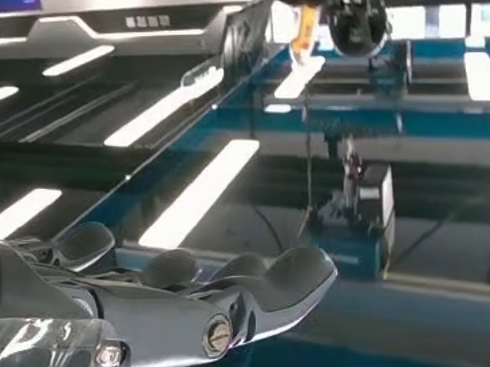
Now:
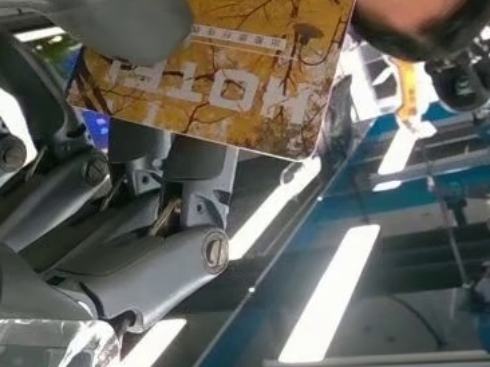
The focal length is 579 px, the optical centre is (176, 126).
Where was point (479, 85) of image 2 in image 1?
[369, 36]
